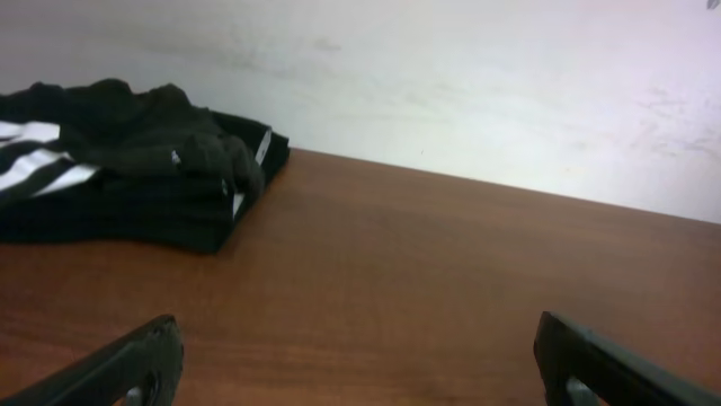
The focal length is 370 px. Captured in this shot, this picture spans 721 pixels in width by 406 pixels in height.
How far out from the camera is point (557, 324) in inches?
3.38

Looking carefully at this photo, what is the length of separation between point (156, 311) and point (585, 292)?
451 mm

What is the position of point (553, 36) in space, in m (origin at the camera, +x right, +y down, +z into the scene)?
(0.285, -0.249, 0.539)

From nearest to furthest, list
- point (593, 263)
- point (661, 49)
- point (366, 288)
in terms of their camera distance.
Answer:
point (366, 288) < point (593, 263) < point (661, 49)

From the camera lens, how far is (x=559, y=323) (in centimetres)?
8.5

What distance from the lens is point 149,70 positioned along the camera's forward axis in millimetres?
560

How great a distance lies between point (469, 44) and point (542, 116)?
6.85 inches

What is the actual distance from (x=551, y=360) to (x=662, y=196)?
778 mm

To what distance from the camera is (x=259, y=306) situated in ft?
1.041

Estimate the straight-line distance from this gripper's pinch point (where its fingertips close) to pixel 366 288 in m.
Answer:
0.273

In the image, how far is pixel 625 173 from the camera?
0.648m

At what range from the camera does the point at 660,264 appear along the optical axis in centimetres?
52.6

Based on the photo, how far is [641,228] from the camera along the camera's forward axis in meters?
0.622

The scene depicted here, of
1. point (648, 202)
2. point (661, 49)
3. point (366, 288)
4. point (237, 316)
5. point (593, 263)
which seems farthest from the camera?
point (648, 202)

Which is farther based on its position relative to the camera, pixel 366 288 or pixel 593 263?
pixel 593 263

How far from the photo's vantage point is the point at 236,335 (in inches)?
11.30

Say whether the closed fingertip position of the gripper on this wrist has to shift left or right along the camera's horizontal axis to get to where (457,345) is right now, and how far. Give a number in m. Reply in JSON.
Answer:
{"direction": "right", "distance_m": 0.086}

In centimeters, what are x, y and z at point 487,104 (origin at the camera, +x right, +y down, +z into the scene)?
(20.1, -16.0, 58.7)

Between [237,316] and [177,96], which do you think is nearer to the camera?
[237,316]

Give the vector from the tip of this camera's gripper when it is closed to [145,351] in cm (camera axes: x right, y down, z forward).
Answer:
(-4.6, -0.2, -1.6)

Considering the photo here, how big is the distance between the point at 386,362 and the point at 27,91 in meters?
0.488

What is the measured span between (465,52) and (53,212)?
1.790 feet

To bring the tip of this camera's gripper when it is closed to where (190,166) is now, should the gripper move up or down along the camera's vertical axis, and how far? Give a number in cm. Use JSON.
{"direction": "up", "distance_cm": 7.0}

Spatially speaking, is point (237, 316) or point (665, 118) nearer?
point (237, 316)

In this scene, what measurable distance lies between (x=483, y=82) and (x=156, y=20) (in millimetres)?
499

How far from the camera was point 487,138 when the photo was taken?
615mm

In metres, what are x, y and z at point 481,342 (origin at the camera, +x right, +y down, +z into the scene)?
(0.109, 0.126, 0.332)
